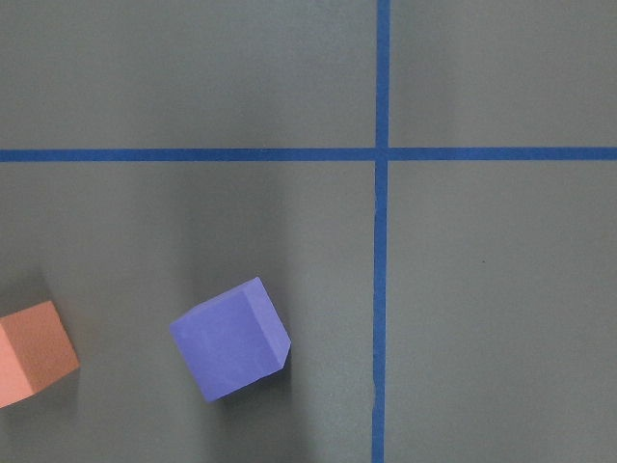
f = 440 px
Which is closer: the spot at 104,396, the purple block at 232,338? the purple block at 232,338
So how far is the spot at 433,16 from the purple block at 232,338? about 28.5 cm
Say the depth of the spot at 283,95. about 35.5 cm
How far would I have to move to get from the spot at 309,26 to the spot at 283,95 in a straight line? about 5.7 cm
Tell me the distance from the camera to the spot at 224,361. about 30.7 cm
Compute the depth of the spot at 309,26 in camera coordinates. about 35.0 cm
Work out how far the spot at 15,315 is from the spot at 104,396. about 10.2 cm
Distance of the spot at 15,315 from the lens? about 33.4 cm
